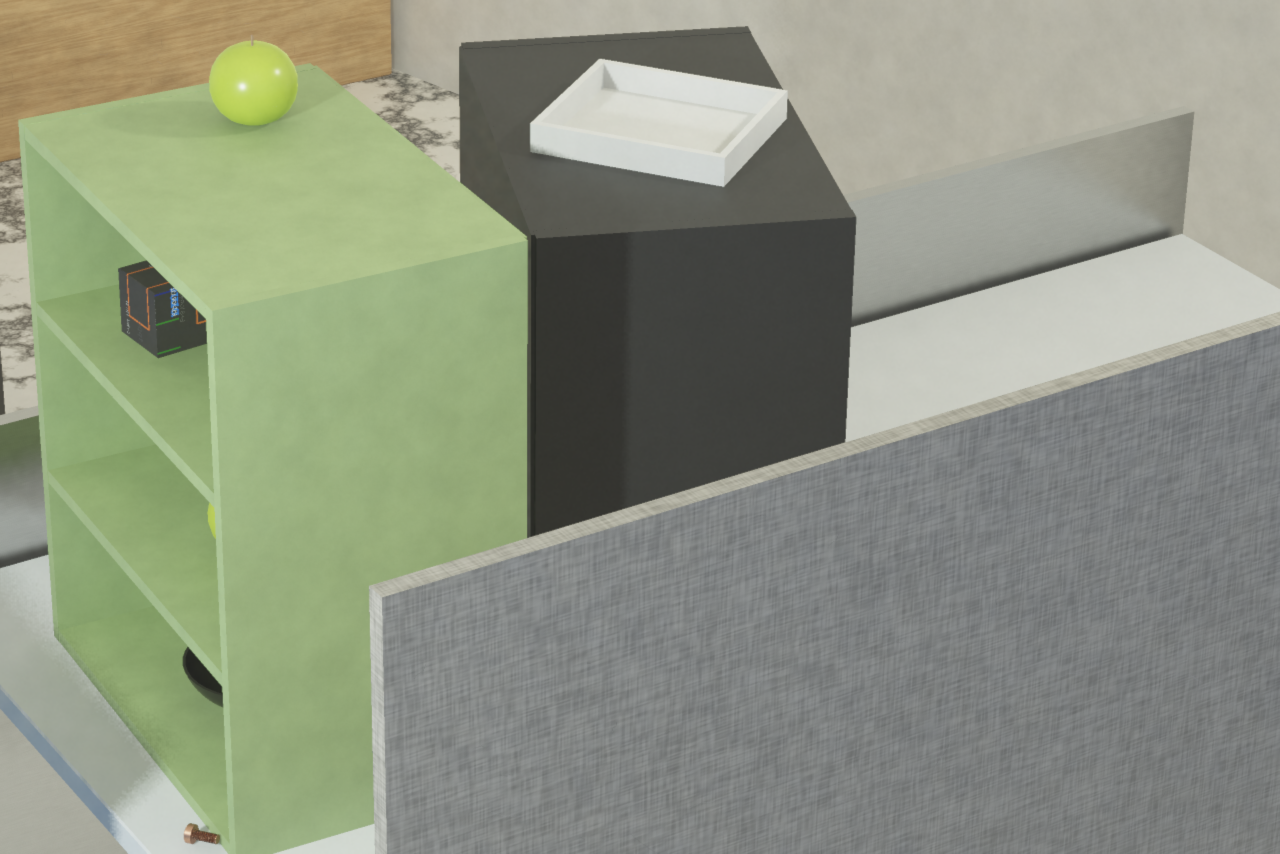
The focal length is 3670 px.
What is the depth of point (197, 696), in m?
3.608
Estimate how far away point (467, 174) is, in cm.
377.7
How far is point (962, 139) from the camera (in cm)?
606.7
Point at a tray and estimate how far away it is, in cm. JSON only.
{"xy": [659, 122], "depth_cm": 359.8}
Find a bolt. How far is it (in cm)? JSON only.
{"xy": [199, 835], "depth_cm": 340.2}
